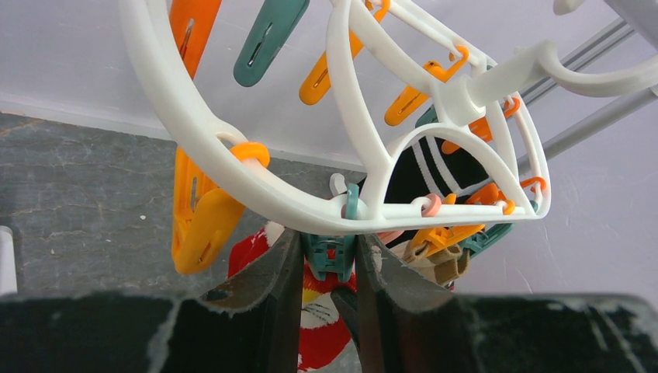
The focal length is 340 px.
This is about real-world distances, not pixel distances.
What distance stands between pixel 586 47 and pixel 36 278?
0.936 m

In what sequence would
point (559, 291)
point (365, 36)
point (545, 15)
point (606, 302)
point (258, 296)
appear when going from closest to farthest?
point (606, 302) → point (258, 296) → point (365, 36) → point (545, 15) → point (559, 291)

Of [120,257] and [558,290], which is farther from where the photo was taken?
[558,290]

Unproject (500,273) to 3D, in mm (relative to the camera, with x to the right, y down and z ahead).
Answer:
(363, 189, 732)

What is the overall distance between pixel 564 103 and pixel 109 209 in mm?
826

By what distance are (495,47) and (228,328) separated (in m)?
0.678

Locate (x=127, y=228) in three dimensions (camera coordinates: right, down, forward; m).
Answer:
(-0.299, 0.058, 0.481)

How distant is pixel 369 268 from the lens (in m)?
0.093

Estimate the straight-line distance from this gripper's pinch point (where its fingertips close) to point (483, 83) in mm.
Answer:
102

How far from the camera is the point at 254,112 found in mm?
612

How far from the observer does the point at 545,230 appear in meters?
0.666

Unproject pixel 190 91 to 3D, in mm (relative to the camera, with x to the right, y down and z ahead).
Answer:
(-36, -24, 85)

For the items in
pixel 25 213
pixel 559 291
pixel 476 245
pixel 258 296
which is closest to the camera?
pixel 258 296

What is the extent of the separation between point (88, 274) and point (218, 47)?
1.161ft

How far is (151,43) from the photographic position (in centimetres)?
8.1

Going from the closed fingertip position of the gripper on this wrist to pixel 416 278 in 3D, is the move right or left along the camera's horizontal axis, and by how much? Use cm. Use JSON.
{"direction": "right", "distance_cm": 2.3}

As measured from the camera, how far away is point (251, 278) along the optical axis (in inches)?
3.36

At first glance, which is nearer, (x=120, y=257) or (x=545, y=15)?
(x=120, y=257)

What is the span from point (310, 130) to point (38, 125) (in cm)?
43.7

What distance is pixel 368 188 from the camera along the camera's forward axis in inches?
4.67

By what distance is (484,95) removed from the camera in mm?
163

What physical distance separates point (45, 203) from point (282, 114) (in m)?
0.380

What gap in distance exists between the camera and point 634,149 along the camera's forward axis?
56.8cm

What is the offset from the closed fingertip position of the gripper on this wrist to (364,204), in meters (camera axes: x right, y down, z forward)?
(0.012, -0.013, -0.035)

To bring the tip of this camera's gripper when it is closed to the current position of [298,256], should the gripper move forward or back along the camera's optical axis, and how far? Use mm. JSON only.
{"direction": "back", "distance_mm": 36}

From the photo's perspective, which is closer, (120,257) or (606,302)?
(606,302)

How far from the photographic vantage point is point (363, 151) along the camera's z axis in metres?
0.123
